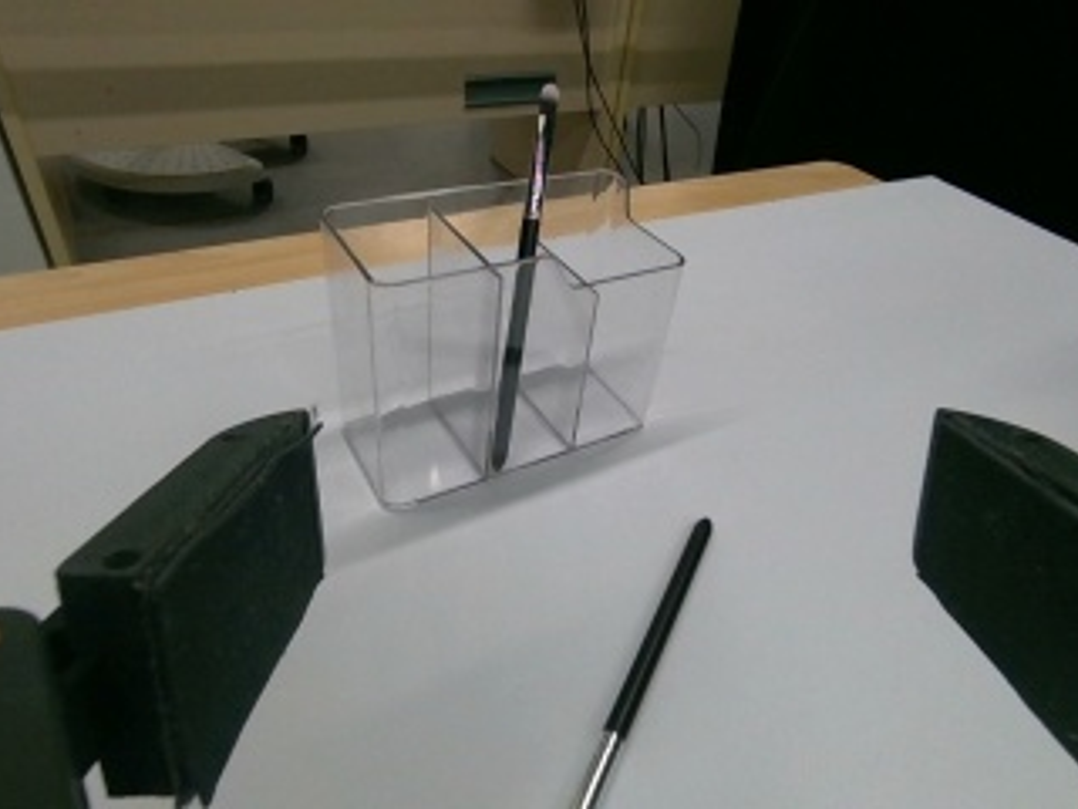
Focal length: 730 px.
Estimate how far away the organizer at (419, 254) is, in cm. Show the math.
Real span ≈ 13.0 cm
Edge pixels: (338, 359), (669, 318)
Apparent span = √((669 - 338)² + (359 - 318)²) = 334 px
Depth = focal length × real span / apparent span = 730 × 13.0 / 334 = 28.4 cm
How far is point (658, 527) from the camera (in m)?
0.292
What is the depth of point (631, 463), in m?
0.321
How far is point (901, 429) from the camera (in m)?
0.359
